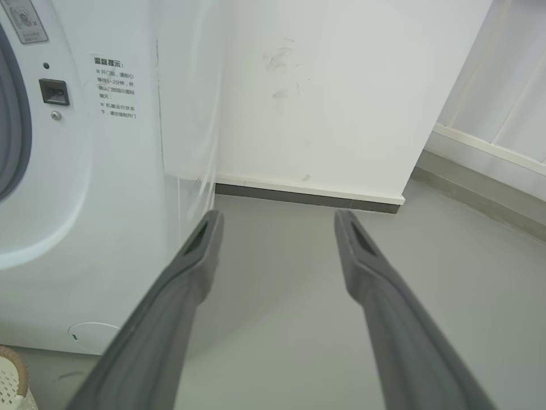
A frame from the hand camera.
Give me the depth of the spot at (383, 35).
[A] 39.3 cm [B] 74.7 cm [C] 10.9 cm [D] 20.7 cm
B
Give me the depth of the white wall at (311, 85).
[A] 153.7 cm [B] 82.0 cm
B
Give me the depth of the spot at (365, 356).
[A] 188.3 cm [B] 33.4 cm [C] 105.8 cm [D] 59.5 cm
D
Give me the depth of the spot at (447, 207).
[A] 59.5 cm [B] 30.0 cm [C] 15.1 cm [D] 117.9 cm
D
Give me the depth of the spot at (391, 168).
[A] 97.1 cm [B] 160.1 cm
A
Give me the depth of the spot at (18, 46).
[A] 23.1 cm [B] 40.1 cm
A
